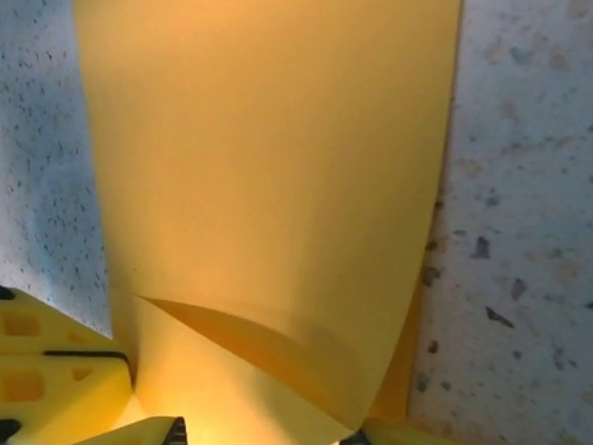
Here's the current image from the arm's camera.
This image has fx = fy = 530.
Input: How much farther from the viewer is point [198, 45] than point [520, 236]?
Options: 13 mm | 34 mm | 21 mm | 8 mm
Output: 34 mm
Input: Guess how far point [156, 44] is from the lens.
Options: 116 mm | 28 mm | 57 mm | 14 mm
Output: 116 mm
Input: Checking: how far is point [147, 183] from my camera right now?
Options: 236 mm | 128 mm
Output: 128 mm
Input: Is point [92, 425] at less than 90 mm from the camera?
Options: No | Yes
Output: No
Input: From where this photo was taken, how far away is point [224, 212]?
Options: 32 mm | 73 mm | 110 mm | 49 mm
Output: 110 mm
